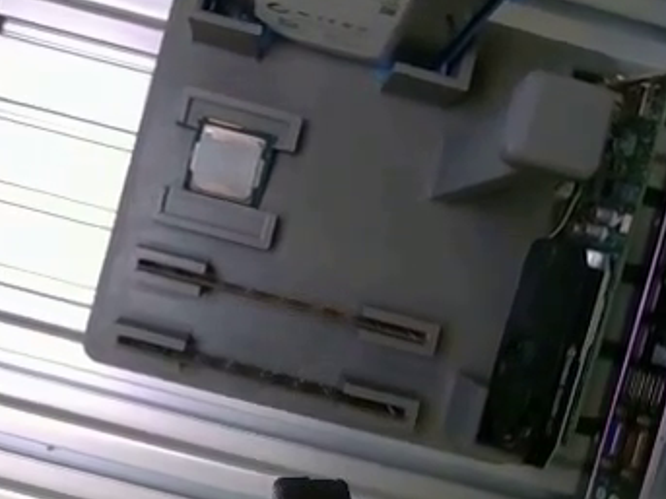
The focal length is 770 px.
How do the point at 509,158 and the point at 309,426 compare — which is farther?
the point at 309,426

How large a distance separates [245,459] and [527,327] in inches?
5.83

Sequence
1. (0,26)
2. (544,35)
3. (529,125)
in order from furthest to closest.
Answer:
(544,35) > (0,26) > (529,125)

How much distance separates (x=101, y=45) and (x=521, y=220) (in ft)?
0.722

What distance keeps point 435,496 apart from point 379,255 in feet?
0.403

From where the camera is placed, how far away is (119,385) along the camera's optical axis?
0.366 meters

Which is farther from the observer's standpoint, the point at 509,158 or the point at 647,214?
the point at 647,214

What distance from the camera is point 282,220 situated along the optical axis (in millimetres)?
368

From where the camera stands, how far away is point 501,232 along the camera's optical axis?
0.380 m

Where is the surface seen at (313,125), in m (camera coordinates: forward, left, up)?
(0.370, 0.010, 0.059)

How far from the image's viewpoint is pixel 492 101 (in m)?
0.381

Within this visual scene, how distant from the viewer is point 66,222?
363mm

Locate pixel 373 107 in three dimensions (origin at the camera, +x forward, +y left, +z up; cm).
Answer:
(37.3, -1.9, 6.8)

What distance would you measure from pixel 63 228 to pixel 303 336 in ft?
0.420

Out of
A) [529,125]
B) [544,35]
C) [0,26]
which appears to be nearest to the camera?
[529,125]

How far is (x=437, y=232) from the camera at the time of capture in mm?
376

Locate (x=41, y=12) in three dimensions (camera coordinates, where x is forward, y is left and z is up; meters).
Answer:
(0.363, 0.142, 0.116)

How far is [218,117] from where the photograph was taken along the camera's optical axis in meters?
0.359

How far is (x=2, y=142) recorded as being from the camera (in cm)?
36.0

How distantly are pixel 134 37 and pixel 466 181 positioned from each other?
17.5 centimetres

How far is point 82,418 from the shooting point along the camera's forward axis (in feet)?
1.195

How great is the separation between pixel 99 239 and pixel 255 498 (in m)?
0.148

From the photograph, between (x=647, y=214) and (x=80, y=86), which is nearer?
(x=80, y=86)
